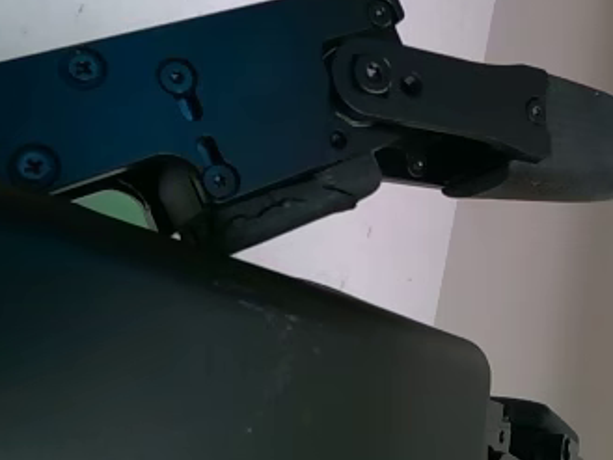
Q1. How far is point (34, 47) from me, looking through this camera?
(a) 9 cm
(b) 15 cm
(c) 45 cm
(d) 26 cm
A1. d

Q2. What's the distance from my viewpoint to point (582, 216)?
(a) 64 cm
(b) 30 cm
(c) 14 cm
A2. a

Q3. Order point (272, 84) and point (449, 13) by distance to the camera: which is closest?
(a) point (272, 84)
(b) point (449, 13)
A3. a

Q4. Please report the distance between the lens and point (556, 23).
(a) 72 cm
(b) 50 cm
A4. a

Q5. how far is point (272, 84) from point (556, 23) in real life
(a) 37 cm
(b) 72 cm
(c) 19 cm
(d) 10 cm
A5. b

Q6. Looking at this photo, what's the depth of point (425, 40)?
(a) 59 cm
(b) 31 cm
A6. a

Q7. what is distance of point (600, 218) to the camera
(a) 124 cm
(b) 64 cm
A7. b

